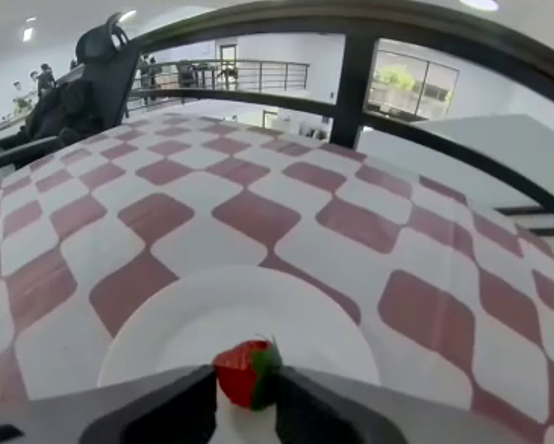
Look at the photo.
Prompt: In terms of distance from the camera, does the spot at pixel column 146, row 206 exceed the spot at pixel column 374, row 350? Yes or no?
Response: Yes

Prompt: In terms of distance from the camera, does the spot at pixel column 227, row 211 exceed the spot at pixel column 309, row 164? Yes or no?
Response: No

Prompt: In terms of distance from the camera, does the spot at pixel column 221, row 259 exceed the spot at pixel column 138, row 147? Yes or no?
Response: No

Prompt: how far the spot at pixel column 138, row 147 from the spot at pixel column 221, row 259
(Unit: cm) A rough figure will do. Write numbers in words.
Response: Thirty-five centimetres

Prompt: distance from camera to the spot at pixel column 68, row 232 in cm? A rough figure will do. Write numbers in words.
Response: Nineteen centimetres

